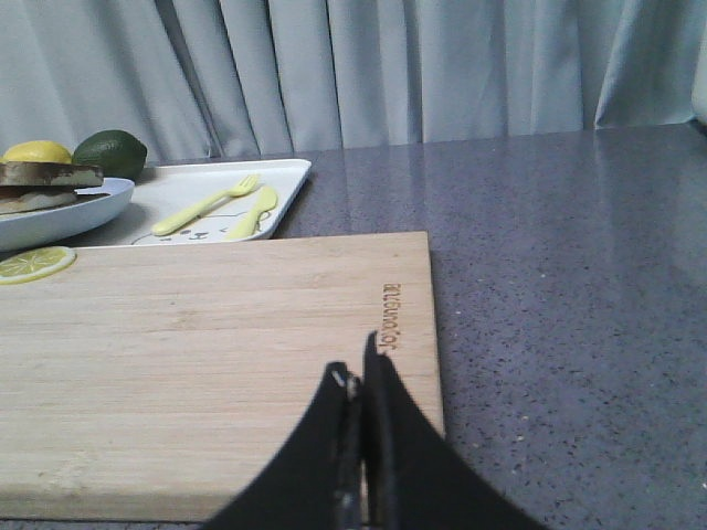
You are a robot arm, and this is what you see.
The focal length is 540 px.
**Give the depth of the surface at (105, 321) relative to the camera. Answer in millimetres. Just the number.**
321

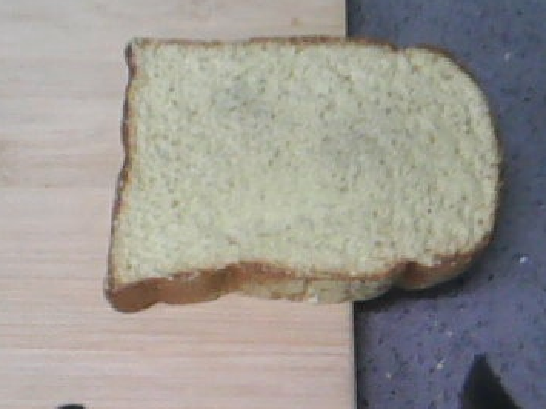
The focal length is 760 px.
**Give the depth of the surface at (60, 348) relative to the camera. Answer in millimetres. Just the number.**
262

